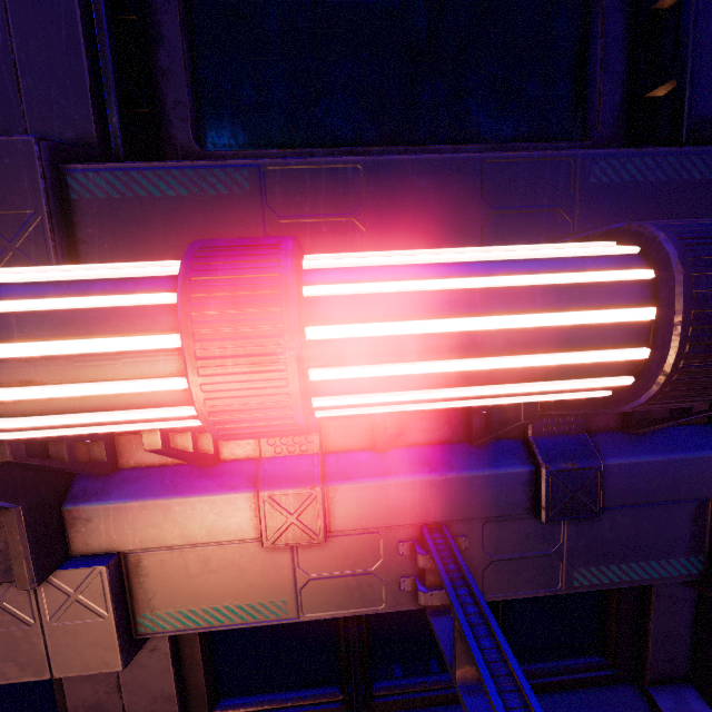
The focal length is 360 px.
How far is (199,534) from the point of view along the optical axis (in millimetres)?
2318

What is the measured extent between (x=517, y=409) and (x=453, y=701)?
3.27 meters

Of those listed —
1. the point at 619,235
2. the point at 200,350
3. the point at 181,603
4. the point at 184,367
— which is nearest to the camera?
the point at 200,350

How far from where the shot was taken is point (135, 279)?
4.45 ft

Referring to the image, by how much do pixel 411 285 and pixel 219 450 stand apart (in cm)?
180

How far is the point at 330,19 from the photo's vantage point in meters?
2.61

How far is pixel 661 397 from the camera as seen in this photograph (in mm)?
1529

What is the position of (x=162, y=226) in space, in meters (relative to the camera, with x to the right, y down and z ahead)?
(-1.12, -0.75, 2.06)

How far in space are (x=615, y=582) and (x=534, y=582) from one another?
619 mm

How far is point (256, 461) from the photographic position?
7.98ft

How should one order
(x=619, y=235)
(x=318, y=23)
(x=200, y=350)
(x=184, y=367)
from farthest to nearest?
(x=318, y=23) > (x=619, y=235) > (x=184, y=367) > (x=200, y=350)

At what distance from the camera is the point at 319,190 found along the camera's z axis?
6.88 ft

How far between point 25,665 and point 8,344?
235 cm

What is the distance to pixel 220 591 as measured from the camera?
2.40 m

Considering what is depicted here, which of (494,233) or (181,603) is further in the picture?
(181,603)

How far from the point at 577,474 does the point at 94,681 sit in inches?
160

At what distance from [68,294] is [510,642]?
4482mm

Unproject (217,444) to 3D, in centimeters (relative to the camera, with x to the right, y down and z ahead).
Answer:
(-93, 60, 240)

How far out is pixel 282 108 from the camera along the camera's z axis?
2672mm

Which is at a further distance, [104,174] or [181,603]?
[181,603]

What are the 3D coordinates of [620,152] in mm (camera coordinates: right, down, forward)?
(1622, -1246, 2186)

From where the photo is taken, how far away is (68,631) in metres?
2.22

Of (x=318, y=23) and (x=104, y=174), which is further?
(x=318, y=23)
